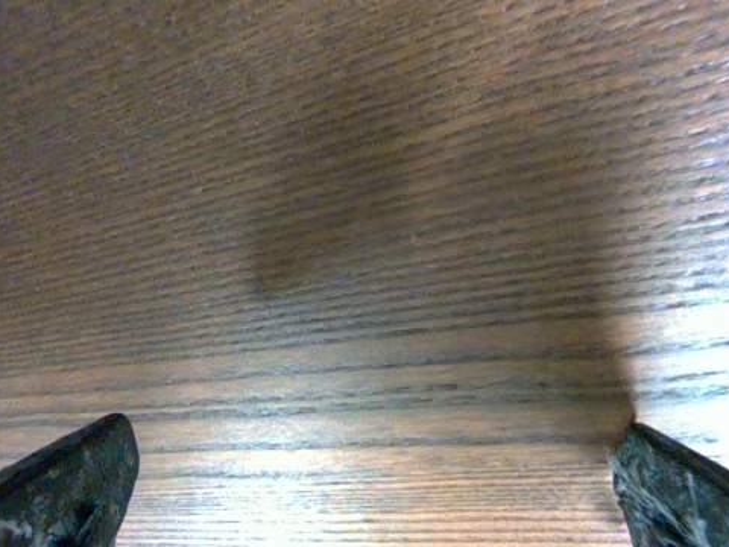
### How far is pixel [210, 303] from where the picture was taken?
About 11.7 centimetres.

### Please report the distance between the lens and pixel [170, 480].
About 14.4 centimetres.

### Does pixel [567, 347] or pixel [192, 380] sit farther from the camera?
Pixel [192, 380].

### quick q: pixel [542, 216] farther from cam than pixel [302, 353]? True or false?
False.

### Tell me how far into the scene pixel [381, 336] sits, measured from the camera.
About 10.6 centimetres.

